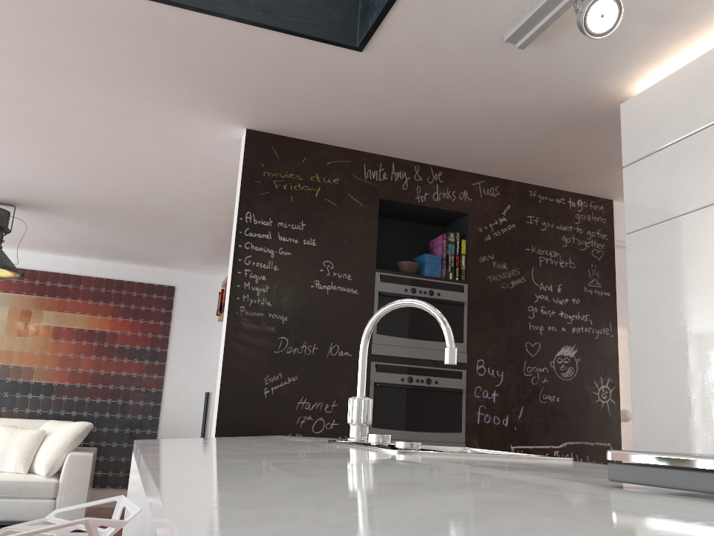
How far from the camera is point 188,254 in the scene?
6529 millimetres

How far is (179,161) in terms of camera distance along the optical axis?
414cm

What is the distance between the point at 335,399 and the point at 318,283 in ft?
2.06

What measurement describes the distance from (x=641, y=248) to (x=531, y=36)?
982 millimetres

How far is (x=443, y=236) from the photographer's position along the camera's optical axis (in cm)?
392

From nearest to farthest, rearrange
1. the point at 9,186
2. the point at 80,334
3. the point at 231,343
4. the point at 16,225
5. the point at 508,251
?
1. the point at 231,343
2. the point at 508,251
3. the point at 9,186
4. the point at 16,225
5. the point at 80,334

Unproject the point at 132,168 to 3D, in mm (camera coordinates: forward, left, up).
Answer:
(4306, 1476, 652)

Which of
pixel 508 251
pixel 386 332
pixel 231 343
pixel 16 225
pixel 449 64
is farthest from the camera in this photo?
pixel 16 225

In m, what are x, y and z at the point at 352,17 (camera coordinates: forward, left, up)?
(2.78, 0.02, 1.06)

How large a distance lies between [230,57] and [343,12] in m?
0.54

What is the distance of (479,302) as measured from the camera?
12.7 ft

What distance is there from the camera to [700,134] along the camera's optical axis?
2.53 meters

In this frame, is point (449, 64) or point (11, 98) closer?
point (449, 64)

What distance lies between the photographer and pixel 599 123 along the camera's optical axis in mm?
3322

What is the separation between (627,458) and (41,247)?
680 centimetres

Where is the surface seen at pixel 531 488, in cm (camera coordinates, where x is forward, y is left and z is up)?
(75, -20, -25)

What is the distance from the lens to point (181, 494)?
0.70 m

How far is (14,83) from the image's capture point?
3.25 m

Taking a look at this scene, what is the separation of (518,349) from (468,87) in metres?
1.64

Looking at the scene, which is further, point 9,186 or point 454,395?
point 9,186

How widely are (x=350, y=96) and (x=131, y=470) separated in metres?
2.00

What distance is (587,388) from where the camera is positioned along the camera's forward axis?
4.01m

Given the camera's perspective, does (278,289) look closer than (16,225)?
Yes
